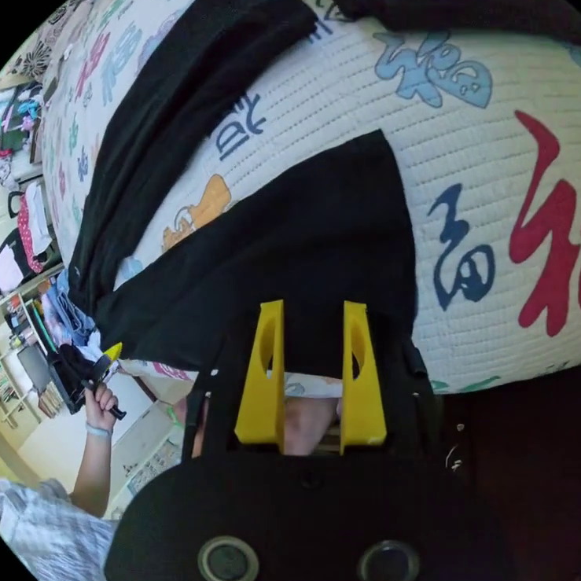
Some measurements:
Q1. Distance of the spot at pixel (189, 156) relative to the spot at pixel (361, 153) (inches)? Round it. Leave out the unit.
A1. 6

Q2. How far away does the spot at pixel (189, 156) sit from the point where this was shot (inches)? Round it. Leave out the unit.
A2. 7

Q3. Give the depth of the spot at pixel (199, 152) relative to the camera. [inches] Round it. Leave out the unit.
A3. 7

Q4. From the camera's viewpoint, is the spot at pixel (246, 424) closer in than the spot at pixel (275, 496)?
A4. No

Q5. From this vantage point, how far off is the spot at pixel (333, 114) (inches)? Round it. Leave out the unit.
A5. 5

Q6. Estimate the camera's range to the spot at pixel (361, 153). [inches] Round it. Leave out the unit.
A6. 5

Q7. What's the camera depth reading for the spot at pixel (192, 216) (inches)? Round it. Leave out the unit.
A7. 8

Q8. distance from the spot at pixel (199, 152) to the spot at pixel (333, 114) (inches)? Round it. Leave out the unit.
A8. 5

